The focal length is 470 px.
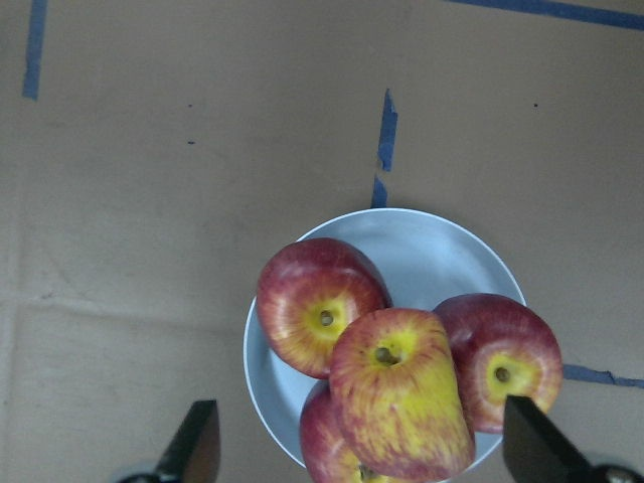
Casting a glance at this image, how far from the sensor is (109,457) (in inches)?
12.39

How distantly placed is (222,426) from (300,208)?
0.156 meters

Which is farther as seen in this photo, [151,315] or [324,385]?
[151,315]

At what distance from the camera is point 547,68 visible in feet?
0.989

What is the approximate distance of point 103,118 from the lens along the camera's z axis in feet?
0.994

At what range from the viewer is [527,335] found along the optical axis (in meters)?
0.245

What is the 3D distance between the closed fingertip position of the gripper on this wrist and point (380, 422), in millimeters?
30

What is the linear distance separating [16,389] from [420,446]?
0.279m

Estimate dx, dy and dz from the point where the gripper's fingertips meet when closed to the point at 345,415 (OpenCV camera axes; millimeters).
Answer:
(-3, 14, 36)

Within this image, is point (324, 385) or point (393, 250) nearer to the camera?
point (324, 385)

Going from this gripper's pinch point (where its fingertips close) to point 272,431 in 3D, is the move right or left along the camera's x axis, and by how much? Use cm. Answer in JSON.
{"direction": "left", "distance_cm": 4.6}

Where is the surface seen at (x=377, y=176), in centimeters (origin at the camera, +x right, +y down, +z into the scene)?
(3.3, -4.0, 30.4)

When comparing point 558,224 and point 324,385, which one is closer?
point 324,385

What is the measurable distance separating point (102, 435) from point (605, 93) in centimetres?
40.5

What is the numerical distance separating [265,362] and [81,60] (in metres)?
0.230

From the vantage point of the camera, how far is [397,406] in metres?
0.181

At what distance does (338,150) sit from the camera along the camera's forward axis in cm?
30.4

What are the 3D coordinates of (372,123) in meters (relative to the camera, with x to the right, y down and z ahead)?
(0.029, -0.075, 0.303)

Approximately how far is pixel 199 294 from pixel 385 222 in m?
0.131

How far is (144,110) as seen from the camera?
0.993 ft

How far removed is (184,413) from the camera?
313mm

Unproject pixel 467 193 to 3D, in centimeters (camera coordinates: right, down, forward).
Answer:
(9.1, -2.9, 30.5)

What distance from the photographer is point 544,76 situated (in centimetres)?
30.2

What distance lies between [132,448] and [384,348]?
0.704ft

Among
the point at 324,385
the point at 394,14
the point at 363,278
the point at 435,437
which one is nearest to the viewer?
the point at 435,437

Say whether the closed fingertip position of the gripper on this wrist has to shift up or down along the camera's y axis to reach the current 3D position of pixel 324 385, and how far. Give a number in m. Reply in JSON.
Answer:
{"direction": "down", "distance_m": 0.026}

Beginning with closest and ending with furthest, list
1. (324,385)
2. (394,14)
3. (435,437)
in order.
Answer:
(435,437)
(324,385)
(394,14)
